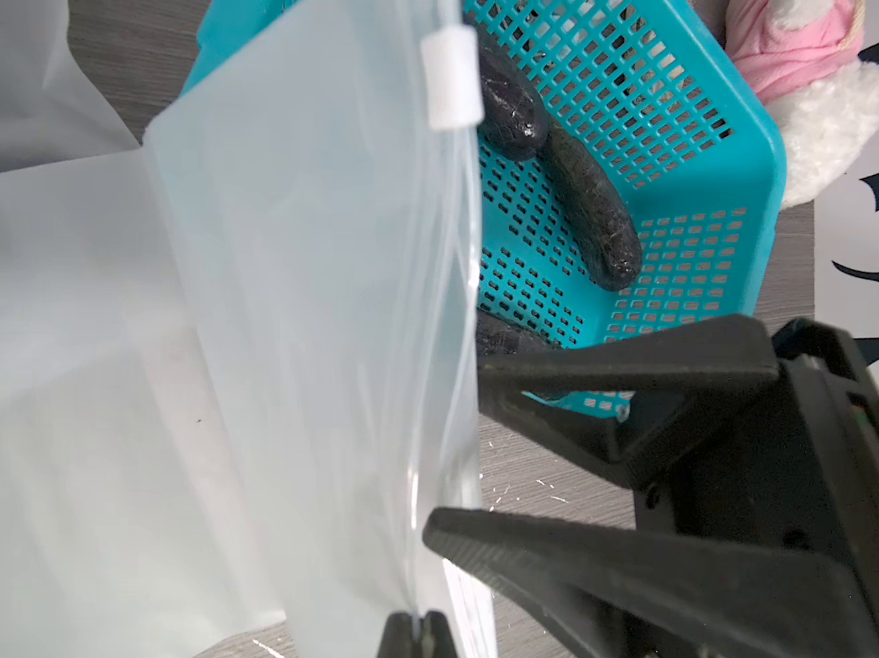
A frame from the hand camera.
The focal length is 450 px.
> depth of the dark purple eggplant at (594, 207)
34.0 cm.
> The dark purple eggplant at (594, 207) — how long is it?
12.5 cm.
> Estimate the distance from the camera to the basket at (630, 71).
30.8 cm.
